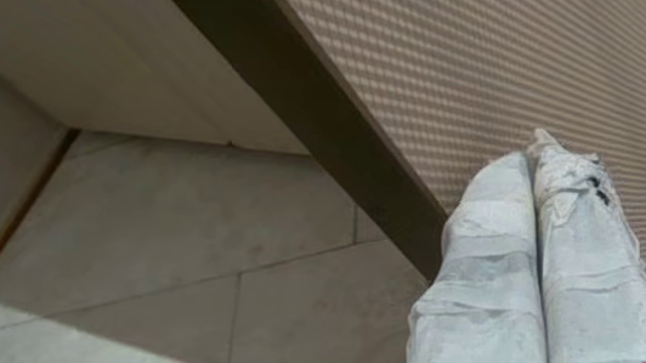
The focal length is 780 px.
- I need to know which of the spot at (151, 101) and the spot at (84, 185) is farther from the camera. Reply in plain English.
- The farther one is the spot at (84, 185).
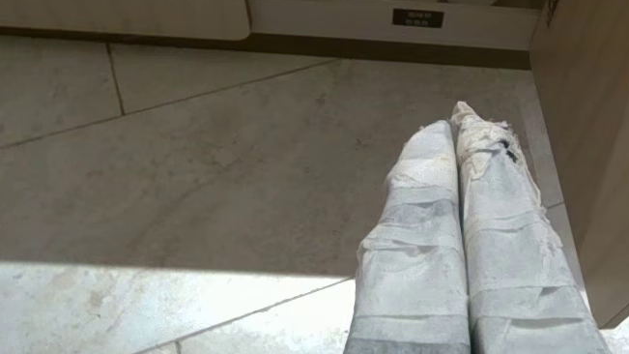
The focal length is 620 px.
- I need to know which of the spot at (421, 106) and the spot at (187, 271) is farther from the camera. Reply in plain English.
- The farther one is the spot at (421, 106).
